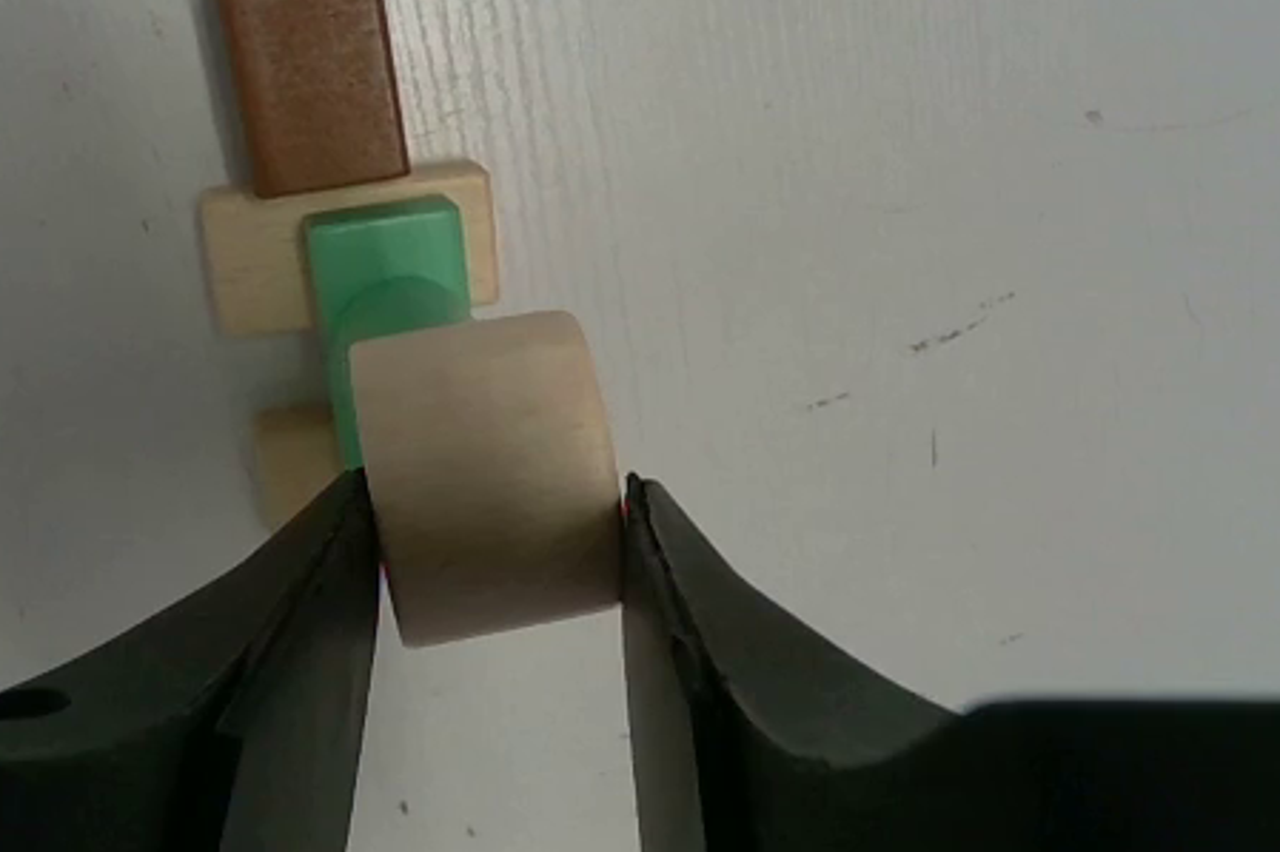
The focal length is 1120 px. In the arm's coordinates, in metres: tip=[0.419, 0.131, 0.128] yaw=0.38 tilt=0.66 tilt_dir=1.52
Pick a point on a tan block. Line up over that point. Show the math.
Tan block: pixel (255, 269)
Going straight down, the gripper lands at: (503, 503)
Offset right in the image ~ -0.025 m
Offset up in the image ~ 0.014 m
Image right, in the arm's axes = (cos(yaw), sin(yaw)) = (cos(0.38), sin(0.38)) = (0.929, 0.371)
Image up, in the arm's axes = (-sin(yaw), cos(yaw)) = (-0.371, 0.929)
Move = offset right * image right + offset up * image up = -0.025 * (0.929, 0.371) + 0.014 * (-0.371, 0.929) = (-0.028, 0.004) m
New position = tip + move = (0.419, 0.131) + (-0.028, 0.004) = (0.391, 0.135) m
Distance to move = sqrt((-0.028)**2 + 0.004**2) = 0.028 m
Lined up already (within 0.02 m)? 0.028 >= 0.02, so no
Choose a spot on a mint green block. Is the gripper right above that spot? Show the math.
Mint green block: pixel (389, 263)
Going straight down, the gripper lands at: (503, 503)
Offset right in the image ~ 0.000 m
Offset up in the image ~ 0.017 m
Image right, in the arm's axes = (cos(yaw), sin(yaw)) = (cos(0.38), sin(0.38)) = (0.929, 0.371)
Image up, in the arm's axes = (-sin(yaw), cos(yaw)) = (-0.371, 0.929)
Move = offset right * image right + offset up * image up = 0.000 * (0.929, 0.371) + 0.017 * (-0.371, 0.929) = (-0.006, 0.016) m
New position = tip + move = (0.419, 0.131) + (-0.006, 0.016) = (0.413, 0.147) m
Distance to move = sqrt((-0.006)**2 + 0.016**2) = 0.017 m
Lined up (within 0.02 m)? 0.017 < 0.02, so yes
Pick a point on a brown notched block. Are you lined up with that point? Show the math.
Brown notched block: pixel (306, 4)
Going straight down, the gripper lands at: (503, 503)
Offset right in the image ~ -0.014 m
Offset up in the image ~ 0.066 m
Image right, in the arm's axes = (cos(yaw), sin(yaw)) = (cos(0.38), sin(0.38)) = (0.929, 0.371)
Image up, in the arm's axes = (-sin(yaw), cos(yaw)) = (-0.371, 0.929)
Move = offset right * image right + offset up * image up = -0.014 * (0.929, 0.371) + 0.066 * (-0.371, 0.929) = (-0.037, 0.056) m
New position = tip + move = (0.419, 0.131) + (-0.037, 0.056) = (0.382, 0.187) m
Distance to move = sqrt((-0.037)**2 + 0.056**2) = 0.067 m
Lined up (within 0.02 m)? 0.067 >= 0.02, so no
